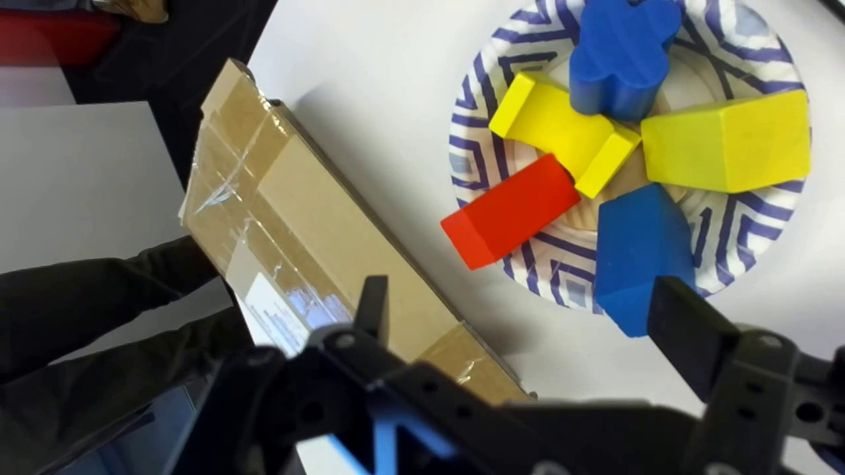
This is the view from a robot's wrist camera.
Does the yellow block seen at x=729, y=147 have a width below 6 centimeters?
Yes
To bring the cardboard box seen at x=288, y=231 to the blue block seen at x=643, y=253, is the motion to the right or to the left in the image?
Right
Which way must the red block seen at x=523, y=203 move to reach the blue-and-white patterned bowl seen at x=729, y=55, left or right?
Right
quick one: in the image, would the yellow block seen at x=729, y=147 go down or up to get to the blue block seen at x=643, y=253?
Down
